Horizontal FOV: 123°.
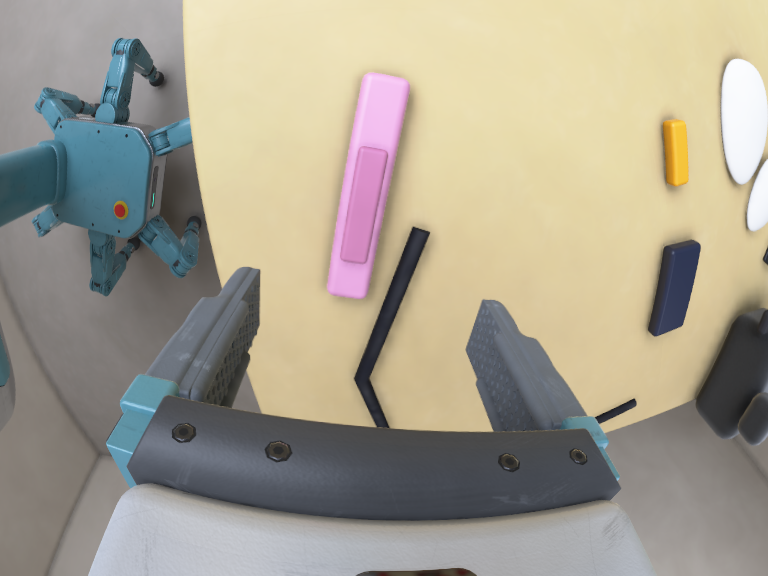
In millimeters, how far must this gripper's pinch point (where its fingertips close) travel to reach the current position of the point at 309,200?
149

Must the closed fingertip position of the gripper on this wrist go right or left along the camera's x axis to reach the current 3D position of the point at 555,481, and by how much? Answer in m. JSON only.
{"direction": "right", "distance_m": 0.039}

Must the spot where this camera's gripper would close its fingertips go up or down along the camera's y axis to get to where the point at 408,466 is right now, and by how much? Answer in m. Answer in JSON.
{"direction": "down", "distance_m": 0.021}

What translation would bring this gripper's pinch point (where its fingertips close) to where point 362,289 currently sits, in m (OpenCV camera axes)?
(-0.011, -0.009, 0.139)

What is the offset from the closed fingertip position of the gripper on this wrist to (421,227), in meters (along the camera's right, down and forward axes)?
(0.037, -0.060, 0.133)

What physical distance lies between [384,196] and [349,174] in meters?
0.03

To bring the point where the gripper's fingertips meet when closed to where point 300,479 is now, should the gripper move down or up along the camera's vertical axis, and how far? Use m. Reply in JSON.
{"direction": "down", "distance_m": 0.021}

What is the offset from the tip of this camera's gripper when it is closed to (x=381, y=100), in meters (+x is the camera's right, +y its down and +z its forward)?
(0.004, -0.141, 0.073)

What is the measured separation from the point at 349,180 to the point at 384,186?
1.03 inches

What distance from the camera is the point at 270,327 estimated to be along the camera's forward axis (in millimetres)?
317

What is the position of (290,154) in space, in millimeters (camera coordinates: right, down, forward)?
(-70, -101, 250)

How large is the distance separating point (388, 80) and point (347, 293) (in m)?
0.17

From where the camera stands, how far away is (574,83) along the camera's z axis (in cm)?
23.7

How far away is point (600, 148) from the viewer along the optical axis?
0.26 meters

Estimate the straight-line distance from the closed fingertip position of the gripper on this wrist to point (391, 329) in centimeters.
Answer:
17.9

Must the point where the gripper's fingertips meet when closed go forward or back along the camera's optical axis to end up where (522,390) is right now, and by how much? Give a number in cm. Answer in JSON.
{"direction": "back", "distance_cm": 5.1}

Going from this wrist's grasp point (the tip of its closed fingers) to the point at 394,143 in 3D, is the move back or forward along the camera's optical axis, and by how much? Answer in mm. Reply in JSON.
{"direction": "forward", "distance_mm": 89}

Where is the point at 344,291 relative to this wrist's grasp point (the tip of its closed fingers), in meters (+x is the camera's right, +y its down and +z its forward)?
(-0.026, -0.008, 0.138)

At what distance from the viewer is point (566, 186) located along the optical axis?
0.28 metres

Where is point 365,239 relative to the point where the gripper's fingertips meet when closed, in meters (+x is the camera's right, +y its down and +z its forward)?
(-0.008, -0.047, 0.114)
